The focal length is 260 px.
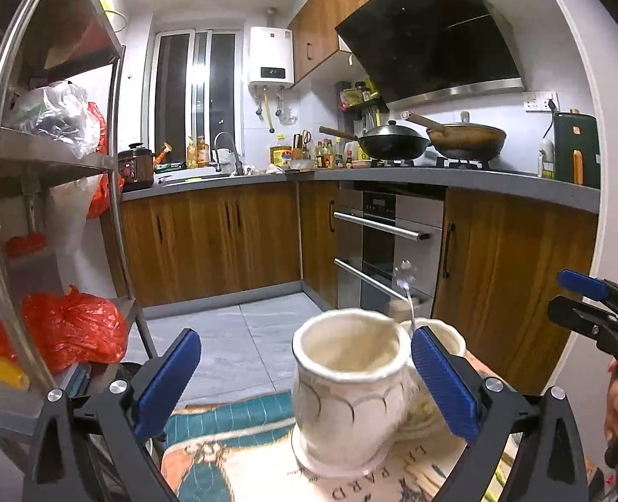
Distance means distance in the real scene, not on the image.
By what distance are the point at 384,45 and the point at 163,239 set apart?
1.596 m

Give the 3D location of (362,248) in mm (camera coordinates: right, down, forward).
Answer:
(215, -12, 1034)

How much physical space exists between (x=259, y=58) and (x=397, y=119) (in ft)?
3.747

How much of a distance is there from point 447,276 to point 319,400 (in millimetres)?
622

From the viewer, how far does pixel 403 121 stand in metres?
1.359

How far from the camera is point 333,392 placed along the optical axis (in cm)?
15.0

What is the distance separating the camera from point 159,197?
1255 millimetres

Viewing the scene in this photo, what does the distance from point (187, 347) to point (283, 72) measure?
213.4 centimetres

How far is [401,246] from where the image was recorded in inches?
32.30

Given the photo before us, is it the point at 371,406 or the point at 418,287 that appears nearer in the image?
the point at 371,406

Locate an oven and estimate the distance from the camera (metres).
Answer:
[386, 252], 0.897 metres

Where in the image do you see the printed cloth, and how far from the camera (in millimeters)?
(243, 469), 188 millimeters

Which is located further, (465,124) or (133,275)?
(133,275)

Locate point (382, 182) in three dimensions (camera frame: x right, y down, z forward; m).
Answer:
(0.260, -0.242, 0.877)

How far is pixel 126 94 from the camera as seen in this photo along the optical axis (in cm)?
129.0

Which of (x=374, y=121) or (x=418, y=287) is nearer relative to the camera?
(x=418, y=287)

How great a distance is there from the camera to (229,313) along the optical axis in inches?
59.66

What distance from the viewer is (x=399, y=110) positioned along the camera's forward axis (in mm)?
1341

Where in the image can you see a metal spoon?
(407,291)

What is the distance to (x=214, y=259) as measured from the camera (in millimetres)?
1473
